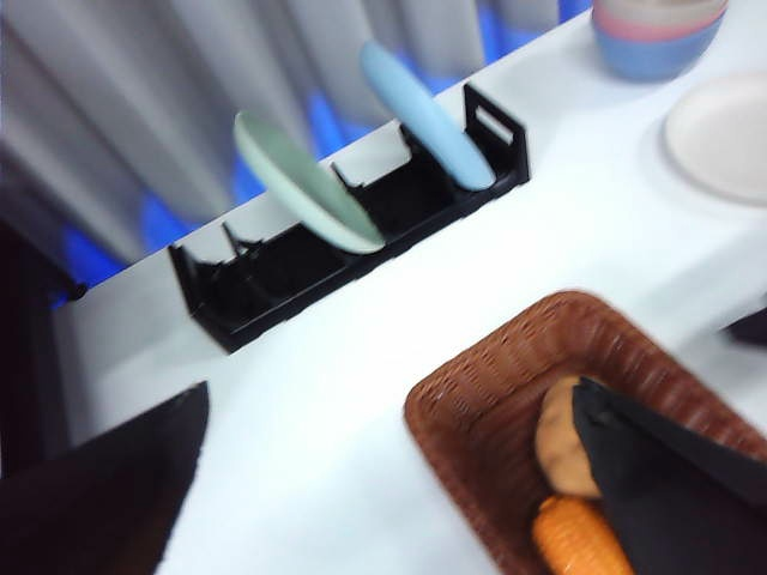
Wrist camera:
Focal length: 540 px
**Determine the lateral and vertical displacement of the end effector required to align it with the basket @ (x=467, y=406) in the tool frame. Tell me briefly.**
About 6.6 centimeters right and 19.2 centimeters down.

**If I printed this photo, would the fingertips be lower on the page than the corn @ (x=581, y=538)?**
No.

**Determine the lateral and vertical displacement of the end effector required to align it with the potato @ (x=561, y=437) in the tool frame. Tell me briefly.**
About 12.2 centimeters right and 16.9 centimeters down.

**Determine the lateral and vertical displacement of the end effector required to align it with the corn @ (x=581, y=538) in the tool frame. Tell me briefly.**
About 12.5 centimeters right and 21.0 centimeters down.

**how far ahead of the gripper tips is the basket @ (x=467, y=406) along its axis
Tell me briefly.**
29.5 centimeters or so.

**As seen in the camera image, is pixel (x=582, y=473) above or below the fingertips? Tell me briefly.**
Pixel (x=582, y=473) appears below the fingertips in the camera image.

